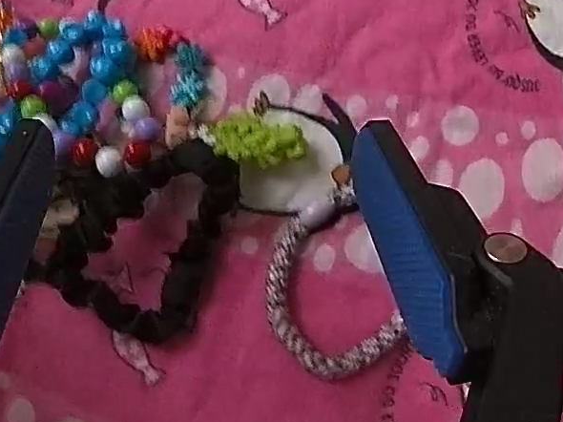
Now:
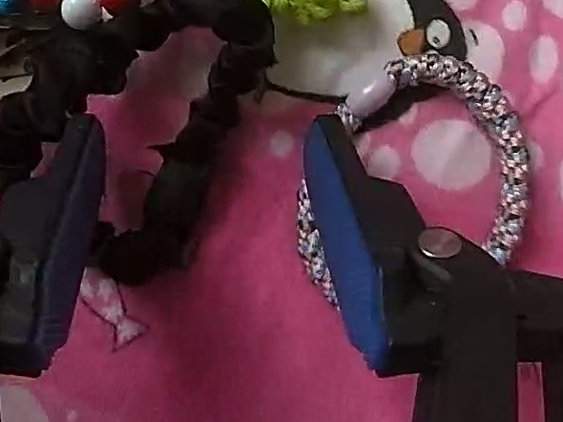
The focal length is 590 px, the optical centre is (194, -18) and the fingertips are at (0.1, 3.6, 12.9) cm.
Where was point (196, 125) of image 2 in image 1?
[192, 237]
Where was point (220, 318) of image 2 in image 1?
[214, 366]
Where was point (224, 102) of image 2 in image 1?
[210, 221]
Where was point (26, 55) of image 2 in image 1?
[72, 194]
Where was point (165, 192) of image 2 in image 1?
[174, 282]
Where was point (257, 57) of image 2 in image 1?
[227, 196]
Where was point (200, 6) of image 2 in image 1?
[190, 164]
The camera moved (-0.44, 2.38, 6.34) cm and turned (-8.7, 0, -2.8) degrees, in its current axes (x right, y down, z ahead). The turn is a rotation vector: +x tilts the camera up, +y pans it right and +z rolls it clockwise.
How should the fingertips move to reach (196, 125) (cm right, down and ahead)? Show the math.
In image 1: (192, 237)
Lens distortion: significant, but it mostly cancels in the depth
Corrected for the turn = (192, 237) rotated by (8.7, 0, 2.8) degrees = (182, 136)
Shift in x = 182 − 196 = -14 px
Pixels from centre = 182 − 194 = -12 px
Depth = (focal length × move right − pixels from centre × move ahead) ÷ shift = (590 × (-0.44) − (-12) × 6.34) ÷ (-14) = (-259.6 − (-76.08)) ÷ (-14) = -183.52 ÷ (-14) = 13.1 cm
Right of the camera = (x − centre x) × depth ÷ focal length = (196 − 194) × 13.1 ÷ 590 = 0.0 cm
Down from the camera = (y − centre y) × depth ÷ focal length = (125 − (-18)) × 13.1 ÷ 590 = 3.2 cm
Offset = (right, down, depth) − fingertips = (0.0, 3.2, 13.1) − (0.1, 3.6, 12.9) = (-0.1, -0.4, 0.2) cm
Between the fingers? yes
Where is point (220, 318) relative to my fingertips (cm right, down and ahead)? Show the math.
In image 1: (214, 366)
Lens distortion: too large to triangulate
Depth ≈ 11.3 cm
Right of the camera ≈ 0.6 cm
Down from the camera ≈ 7.3 cm
Offset = (right, down, depth) − fingertips = (0.6, 7.3, 11.3) − (0.1, 3.6, 12.9) = (0.5, 3.7, -1.6) cm
Between the fingers? no
